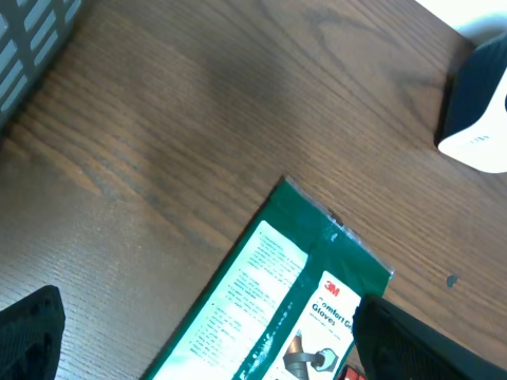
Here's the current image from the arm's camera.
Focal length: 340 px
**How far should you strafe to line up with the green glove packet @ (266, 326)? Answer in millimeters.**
43 mm to the right

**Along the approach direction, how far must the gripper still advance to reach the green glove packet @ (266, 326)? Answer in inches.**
4.9 in

